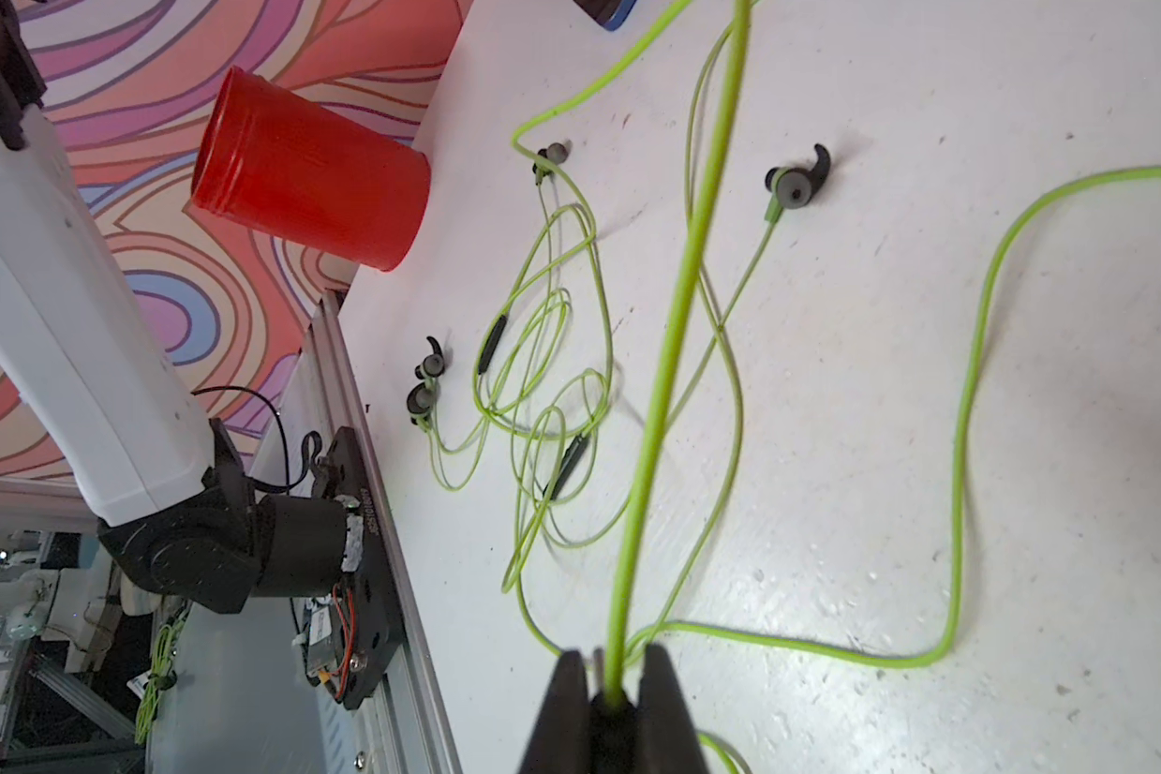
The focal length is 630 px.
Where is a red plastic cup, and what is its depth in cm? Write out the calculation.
Pixel: (297, 173)
Edge pixels: (288, 239), (336, 115)
Size in pixels = √((336 - 288)² + (239 - 115)²) = 133 px
Actual size ≈ 9.8 cm
Depth = focal length × actual size / size in pixels = 630 × 9.8 / 133 = 46.4 cm
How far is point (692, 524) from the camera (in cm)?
24.8
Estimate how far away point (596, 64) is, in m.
0.386
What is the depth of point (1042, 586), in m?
0.161
